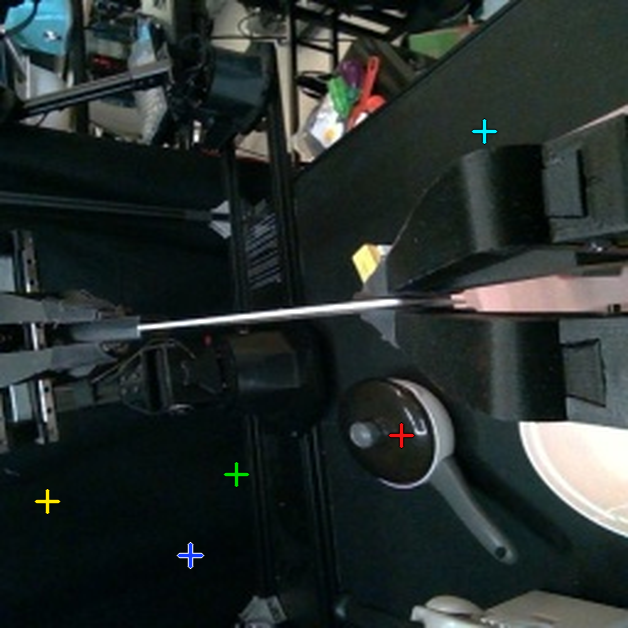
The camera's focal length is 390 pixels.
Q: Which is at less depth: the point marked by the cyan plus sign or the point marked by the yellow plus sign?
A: The point marked by the cyan plus sign
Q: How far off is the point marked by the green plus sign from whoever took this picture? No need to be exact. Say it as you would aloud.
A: Thirty inches
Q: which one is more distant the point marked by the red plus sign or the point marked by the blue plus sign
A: The point marked by the blue plus sign
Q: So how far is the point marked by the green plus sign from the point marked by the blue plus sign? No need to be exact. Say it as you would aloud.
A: Six inches
